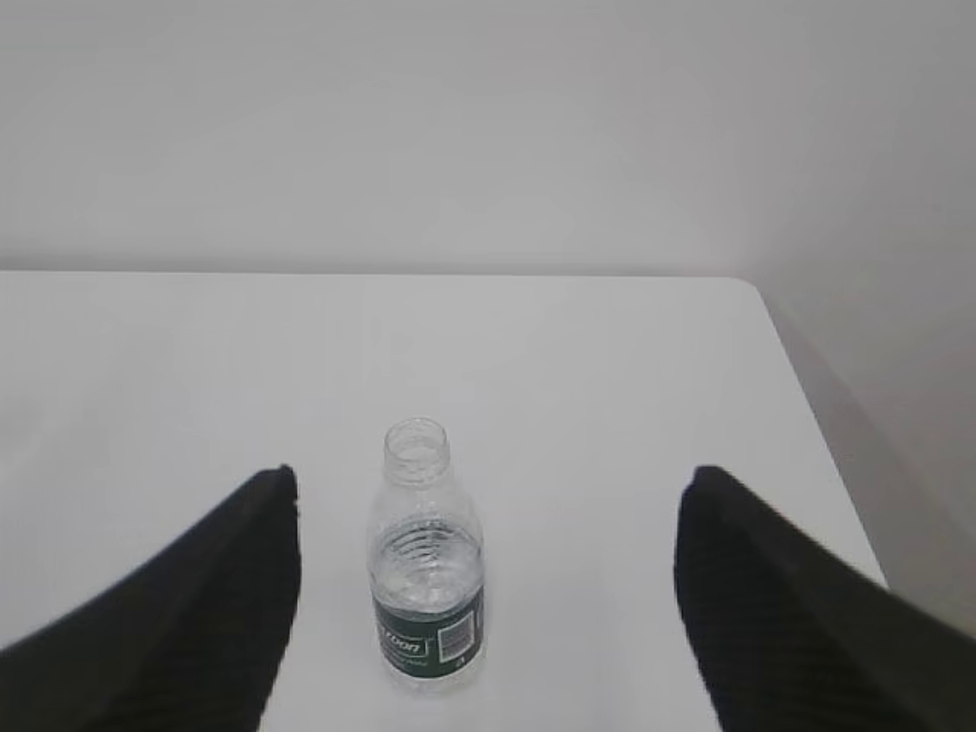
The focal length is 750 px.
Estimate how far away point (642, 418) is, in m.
0.594
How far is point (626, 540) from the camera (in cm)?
50.0
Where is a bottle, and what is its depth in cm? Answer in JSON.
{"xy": [429, 580], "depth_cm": 36.2}
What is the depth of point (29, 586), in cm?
47.7
